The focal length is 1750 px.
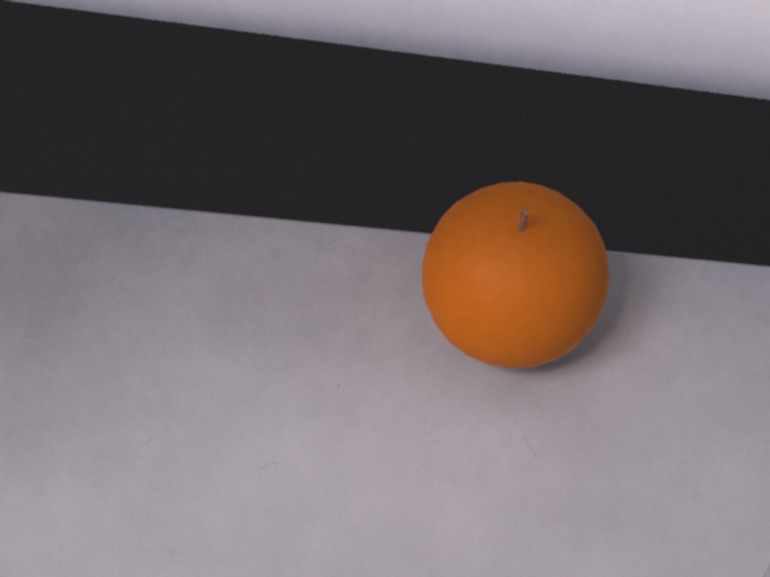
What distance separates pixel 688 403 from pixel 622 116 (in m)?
1.078

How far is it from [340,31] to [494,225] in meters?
0.288

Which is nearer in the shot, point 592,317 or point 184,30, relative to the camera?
point 592,317

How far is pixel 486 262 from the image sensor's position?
581mm

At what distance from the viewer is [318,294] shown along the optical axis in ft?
2.096

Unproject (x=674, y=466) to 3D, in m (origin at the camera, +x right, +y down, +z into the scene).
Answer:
(0.100, 0.062, 0.606)

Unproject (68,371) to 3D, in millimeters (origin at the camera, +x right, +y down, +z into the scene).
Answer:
(-112, 30, 621)

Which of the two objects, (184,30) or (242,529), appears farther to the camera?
(184,30)

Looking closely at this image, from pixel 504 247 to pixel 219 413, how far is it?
0.387 feet

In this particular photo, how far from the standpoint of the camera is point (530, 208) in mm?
589

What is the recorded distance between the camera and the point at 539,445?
609 mm

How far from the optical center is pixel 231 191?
5.313 ft

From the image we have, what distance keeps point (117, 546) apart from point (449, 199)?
3.462ft

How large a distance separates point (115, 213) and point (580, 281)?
183mm

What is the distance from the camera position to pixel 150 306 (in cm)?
63.6

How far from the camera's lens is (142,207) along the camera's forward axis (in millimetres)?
658

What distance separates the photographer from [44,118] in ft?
5.442

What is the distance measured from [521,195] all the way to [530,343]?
5.0cm

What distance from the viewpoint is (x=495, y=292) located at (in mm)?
579

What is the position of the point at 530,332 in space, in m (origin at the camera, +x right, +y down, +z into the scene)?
(0.049, 0.015, 0.584)
